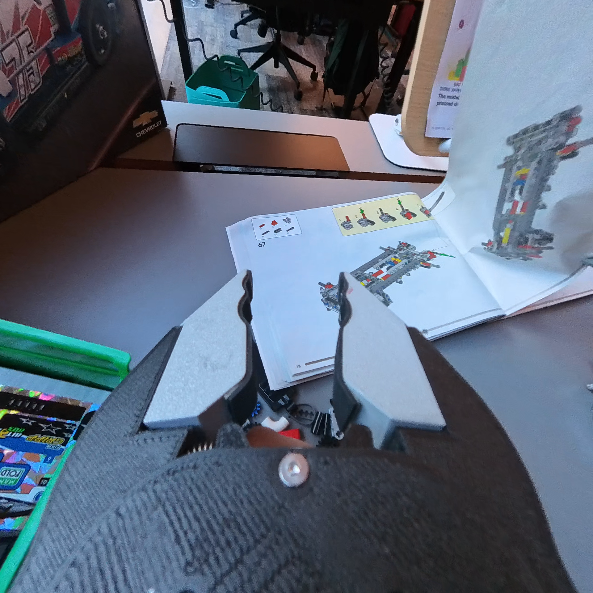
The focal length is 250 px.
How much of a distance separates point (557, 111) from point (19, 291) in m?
0.46

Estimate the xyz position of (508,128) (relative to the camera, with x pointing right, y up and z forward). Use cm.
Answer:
(19.1, 15.1, 22.5)

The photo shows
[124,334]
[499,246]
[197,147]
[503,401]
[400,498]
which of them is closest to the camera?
[400,498]

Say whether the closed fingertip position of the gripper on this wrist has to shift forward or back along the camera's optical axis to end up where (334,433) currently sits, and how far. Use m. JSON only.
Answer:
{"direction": "forward", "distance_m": 0.042}

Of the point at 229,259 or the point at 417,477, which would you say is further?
the point at 229,259

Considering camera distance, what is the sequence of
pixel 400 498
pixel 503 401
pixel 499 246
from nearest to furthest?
1. pixel 400 498
2. pixel 503 401
3. pixel 499 246

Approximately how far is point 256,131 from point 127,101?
0.17m

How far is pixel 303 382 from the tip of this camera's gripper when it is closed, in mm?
111

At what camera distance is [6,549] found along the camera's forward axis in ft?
0.41

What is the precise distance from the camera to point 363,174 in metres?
0.39

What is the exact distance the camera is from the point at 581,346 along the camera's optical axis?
0.28 m

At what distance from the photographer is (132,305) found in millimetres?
227

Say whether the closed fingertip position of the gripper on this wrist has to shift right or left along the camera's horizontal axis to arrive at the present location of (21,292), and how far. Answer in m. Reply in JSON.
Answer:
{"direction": "left", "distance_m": 0.238}

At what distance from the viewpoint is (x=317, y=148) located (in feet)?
1.33

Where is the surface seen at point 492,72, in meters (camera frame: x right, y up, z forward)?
(0.169, 0.194, 0.215)

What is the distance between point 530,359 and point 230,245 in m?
0.35

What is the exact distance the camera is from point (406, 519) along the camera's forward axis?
0.04m

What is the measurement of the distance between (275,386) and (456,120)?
0.33 meters

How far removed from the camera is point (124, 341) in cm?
21.0

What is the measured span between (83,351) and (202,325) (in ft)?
0.20

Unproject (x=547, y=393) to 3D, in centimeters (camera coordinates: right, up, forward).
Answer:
(25.0, -9.7, 24.8)

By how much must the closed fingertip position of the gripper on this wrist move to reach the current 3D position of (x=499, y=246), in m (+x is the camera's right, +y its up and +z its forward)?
(0.234, 0.042, 0.134)

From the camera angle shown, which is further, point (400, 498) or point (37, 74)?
point (37, 74)

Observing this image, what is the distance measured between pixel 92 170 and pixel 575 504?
58.0 cm

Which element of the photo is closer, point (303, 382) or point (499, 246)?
point (303, 382)

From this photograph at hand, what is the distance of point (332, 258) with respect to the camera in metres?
0.29

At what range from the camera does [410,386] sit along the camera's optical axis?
71 mm
